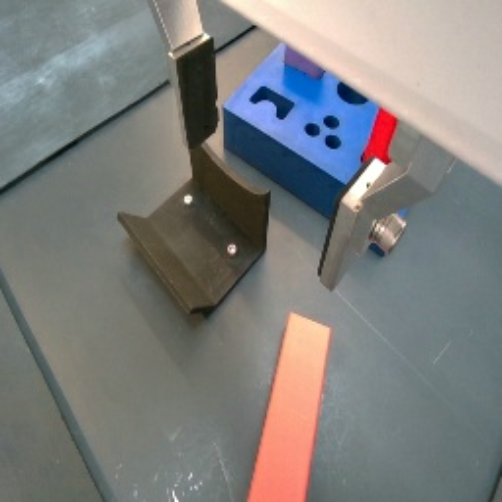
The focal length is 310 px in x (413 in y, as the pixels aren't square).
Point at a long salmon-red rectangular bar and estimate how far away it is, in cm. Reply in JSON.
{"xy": [289, 436], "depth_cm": 23.9}
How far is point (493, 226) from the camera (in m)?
0.362
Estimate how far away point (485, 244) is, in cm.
35.0
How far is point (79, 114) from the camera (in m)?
0.414
